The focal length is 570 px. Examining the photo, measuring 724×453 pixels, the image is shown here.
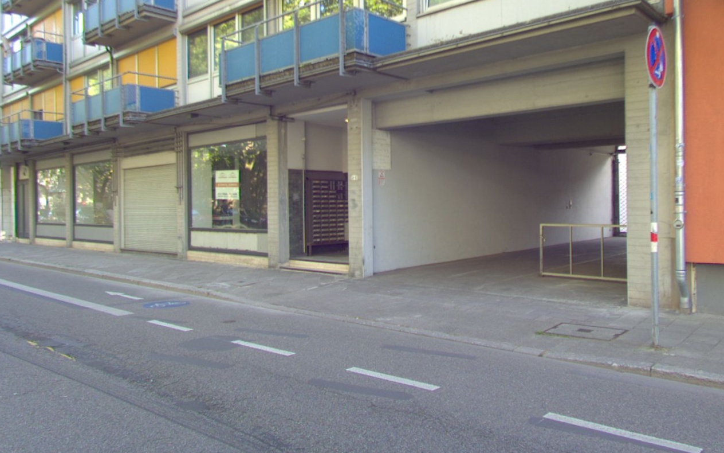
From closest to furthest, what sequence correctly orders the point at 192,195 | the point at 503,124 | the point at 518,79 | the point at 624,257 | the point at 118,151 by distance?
1. the point at 518,79
2. the point at 624,257
3. the point at 503,124
4. the point at 192,195
5. the point at 118,151

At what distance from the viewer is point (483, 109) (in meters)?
9.61

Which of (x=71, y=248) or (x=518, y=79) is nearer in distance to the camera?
(x=518, y=79)

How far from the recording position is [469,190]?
13863 millimetres

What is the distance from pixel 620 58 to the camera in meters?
8.06

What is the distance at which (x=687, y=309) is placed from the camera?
23.0 ft

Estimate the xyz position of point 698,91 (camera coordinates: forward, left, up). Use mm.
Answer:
(6777, -4058, 1579)

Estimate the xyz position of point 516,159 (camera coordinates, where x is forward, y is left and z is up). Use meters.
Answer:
(15.55, -4.25, 1.78)

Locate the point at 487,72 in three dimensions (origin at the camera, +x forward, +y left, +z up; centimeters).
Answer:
(897, -200, 238)

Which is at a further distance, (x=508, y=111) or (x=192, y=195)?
(x=192, y=195)

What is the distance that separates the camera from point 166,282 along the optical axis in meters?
11.8

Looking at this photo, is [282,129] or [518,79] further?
[282,129]

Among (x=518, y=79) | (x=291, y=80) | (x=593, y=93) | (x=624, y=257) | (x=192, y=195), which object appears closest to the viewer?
(x=593, y=93)

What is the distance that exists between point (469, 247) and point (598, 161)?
8734 millimetres

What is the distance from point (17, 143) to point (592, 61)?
19.9m

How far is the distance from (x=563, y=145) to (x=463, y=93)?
7275 millimetres

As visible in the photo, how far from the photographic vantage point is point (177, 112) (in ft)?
44.6

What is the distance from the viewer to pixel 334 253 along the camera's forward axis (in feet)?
46.4

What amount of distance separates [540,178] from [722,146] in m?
10.1

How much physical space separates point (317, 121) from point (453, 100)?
415 cm

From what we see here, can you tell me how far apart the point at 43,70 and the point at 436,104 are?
16.6 metres

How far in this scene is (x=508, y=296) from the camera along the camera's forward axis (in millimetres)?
8726

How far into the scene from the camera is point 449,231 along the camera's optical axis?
13222mm
